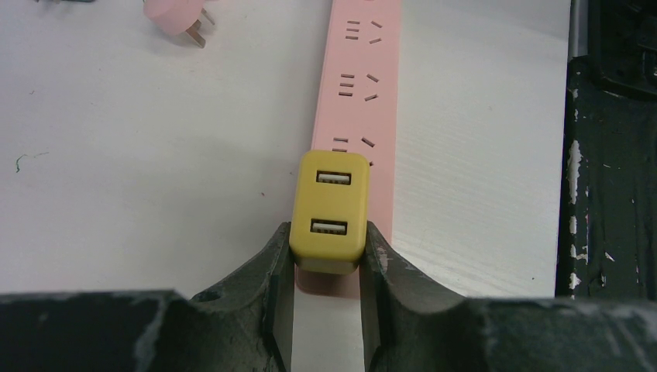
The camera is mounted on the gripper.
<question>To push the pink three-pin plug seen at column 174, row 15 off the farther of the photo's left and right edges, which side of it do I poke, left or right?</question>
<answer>Left.</answer>
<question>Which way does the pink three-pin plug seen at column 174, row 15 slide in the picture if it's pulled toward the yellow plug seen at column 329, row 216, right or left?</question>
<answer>Right.</answer>
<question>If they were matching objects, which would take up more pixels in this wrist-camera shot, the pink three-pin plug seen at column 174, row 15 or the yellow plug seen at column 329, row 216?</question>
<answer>The yellow plug.</answer>
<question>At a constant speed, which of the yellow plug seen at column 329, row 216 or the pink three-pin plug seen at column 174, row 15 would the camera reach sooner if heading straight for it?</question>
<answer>The yellow plug.</answer>
